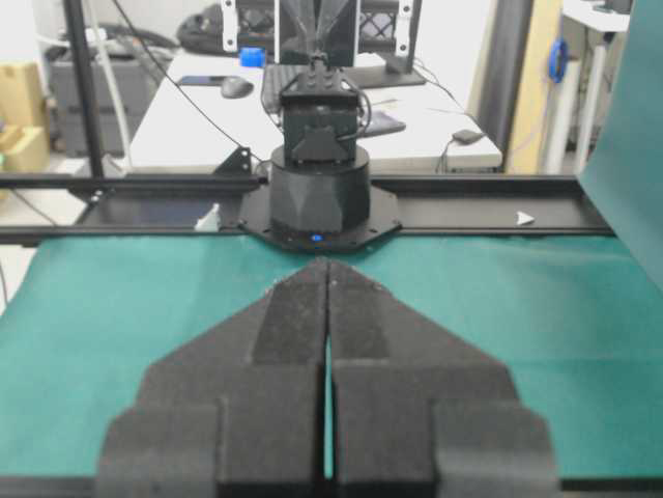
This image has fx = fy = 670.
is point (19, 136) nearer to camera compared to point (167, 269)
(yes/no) no
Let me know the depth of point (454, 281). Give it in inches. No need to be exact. 29 inches
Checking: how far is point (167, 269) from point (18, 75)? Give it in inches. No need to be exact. 114 inches
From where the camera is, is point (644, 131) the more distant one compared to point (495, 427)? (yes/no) yes
